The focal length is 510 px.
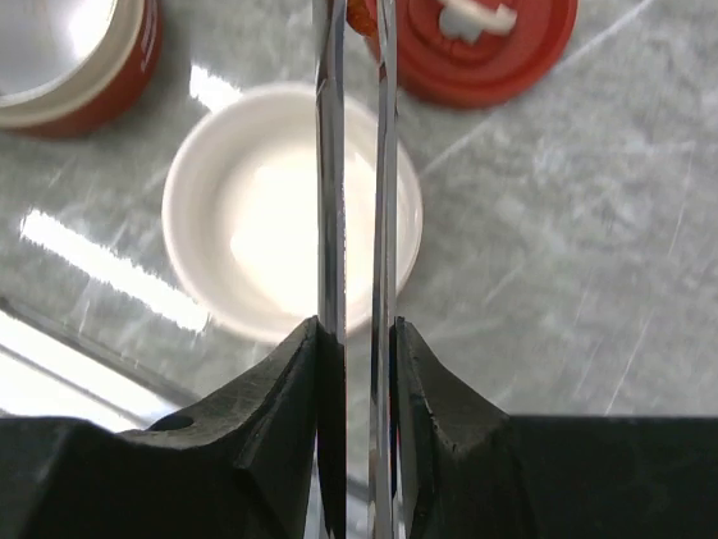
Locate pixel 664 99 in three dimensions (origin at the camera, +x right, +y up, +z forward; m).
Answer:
(0.179, 0.099, 0.286)

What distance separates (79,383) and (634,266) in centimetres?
31.1

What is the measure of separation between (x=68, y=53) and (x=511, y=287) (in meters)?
0.258

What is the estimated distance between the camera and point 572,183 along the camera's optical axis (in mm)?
282

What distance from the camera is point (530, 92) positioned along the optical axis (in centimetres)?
27.9

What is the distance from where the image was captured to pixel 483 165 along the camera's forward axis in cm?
27.8

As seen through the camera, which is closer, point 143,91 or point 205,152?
point 205,152

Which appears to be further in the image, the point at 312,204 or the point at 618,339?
the point at 618,339

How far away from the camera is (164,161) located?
10.43 inches

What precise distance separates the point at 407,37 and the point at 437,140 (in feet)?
0.179

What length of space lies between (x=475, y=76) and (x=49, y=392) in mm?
276

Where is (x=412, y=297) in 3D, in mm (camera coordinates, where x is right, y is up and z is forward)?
(30, -15, 276)

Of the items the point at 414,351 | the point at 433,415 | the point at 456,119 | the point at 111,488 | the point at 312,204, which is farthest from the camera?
the point at 456,119

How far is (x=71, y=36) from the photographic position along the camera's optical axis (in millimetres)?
250

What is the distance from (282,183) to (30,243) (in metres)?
0.133

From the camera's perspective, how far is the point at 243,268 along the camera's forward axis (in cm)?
25.3

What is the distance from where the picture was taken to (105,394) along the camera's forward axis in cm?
26.4

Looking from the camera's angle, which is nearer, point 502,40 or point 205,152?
point 205,152

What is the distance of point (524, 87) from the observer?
0.859ft

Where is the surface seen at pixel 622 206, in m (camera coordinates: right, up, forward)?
(0.153, 0.036, 0.285)

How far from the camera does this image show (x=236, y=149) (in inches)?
9.35

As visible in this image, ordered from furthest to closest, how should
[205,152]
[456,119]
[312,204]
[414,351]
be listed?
[456,119], [312,204], [205,152], [414,351]

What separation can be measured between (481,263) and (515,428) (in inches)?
9.94
